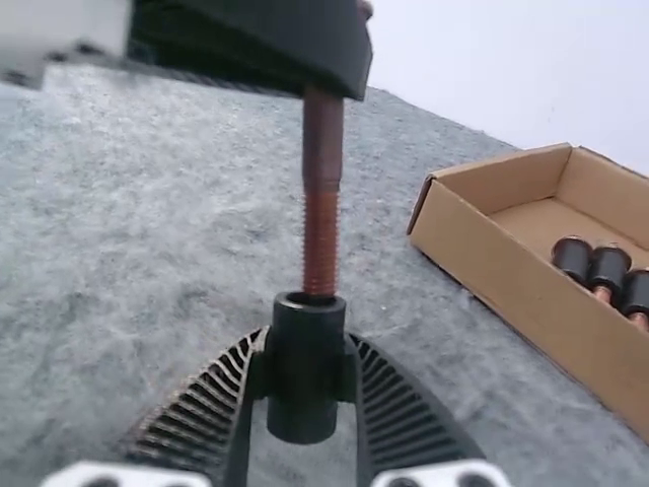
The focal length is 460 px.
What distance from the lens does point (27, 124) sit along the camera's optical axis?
0.30 m

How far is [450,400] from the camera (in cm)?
17.8

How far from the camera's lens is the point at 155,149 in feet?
0.98

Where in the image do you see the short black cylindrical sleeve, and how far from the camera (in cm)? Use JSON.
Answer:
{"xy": [303, 371], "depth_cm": 11.2}

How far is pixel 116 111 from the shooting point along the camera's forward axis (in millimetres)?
335

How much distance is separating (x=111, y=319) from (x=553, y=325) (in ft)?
0.61

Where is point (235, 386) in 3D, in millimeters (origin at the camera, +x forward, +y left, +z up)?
(100, 22, -31)

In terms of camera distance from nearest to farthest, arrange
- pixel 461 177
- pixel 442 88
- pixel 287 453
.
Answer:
pixel 287 453 < pixel 461 177 < pixel 442 88

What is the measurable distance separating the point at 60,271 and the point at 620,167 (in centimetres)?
31.8

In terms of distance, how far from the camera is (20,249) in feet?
0.68

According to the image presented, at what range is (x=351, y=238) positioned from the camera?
0.25 m

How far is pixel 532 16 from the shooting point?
0.37 m

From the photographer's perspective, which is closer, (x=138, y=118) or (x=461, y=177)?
(x=461, y=177)

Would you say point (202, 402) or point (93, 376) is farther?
point (93, 376)

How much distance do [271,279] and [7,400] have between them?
0.355ft

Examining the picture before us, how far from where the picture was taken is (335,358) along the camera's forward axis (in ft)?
0.38

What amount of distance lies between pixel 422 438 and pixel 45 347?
5.80 inches

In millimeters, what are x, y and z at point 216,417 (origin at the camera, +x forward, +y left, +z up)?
(90, 23, -34)
